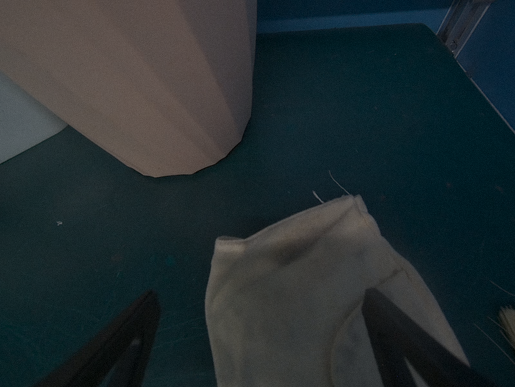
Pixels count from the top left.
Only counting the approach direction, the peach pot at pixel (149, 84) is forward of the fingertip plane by 0.08 m.
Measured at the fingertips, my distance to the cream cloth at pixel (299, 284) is 0.06 m.
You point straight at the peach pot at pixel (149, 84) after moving 0.07 m left and 0.08 m up.
